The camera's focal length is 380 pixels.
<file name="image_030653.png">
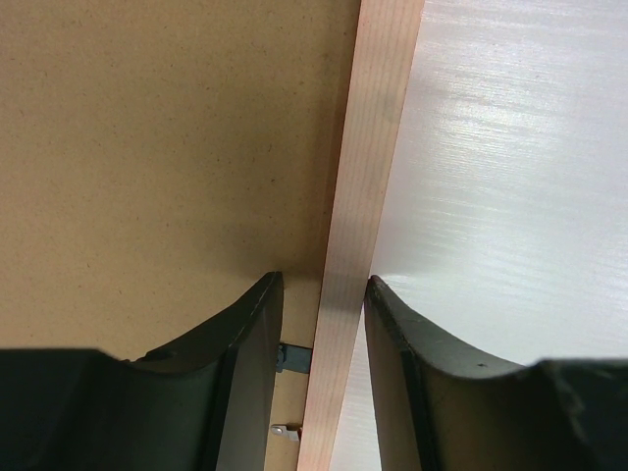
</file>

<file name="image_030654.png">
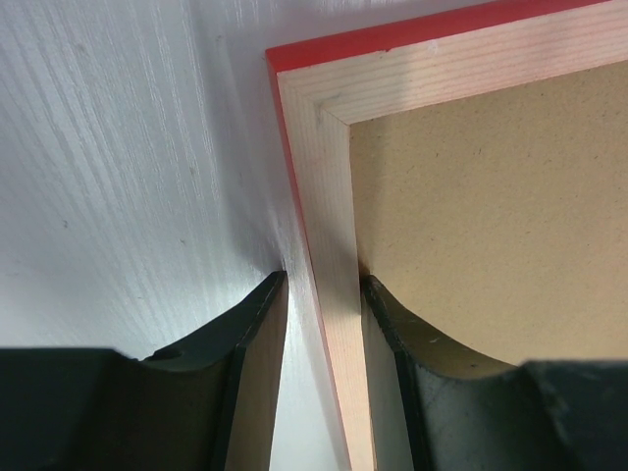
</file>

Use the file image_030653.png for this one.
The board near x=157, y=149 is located 7.7cm from the end effector's fingertips.
